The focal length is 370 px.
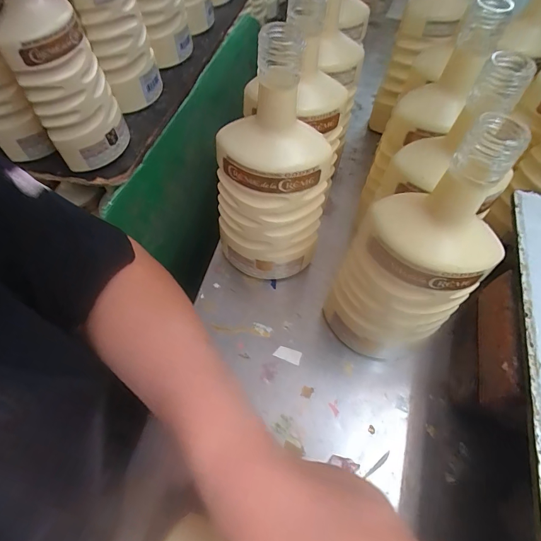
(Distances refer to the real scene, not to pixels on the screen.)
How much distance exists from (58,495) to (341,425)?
24.1cm

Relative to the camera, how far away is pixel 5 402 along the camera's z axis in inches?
7.99

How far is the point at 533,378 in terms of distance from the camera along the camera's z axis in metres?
0.265

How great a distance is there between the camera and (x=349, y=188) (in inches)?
21.28

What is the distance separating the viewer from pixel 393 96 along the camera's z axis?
518 mm

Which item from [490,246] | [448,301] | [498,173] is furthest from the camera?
[448,301]

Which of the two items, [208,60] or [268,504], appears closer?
[268,504]

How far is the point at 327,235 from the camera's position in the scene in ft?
1.584

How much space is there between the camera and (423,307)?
11.76 inches

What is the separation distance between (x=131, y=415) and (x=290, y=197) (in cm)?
24.2

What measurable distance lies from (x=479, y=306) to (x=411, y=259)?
15.6 cm

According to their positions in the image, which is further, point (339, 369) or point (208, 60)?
point (208, 60)

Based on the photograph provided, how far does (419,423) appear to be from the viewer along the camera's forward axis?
0.366 meters

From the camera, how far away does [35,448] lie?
0.213 meters

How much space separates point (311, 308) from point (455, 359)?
0.518ft

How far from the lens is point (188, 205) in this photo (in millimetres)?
619

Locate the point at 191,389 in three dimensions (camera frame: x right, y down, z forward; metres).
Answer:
(-0.049, 0.074, 0.229)

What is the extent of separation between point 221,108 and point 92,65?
1.061 ft

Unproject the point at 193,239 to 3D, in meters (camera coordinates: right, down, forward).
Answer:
(-0.127, -0.051, 0.612)

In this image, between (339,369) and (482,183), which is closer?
(482,183)

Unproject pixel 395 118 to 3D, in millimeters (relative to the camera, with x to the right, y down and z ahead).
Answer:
(120, -146, 355)

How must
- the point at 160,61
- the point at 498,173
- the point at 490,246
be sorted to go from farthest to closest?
the point at 160,61 > the point at 490,246 > the point at 498,173

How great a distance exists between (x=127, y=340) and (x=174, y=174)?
1.372 feet
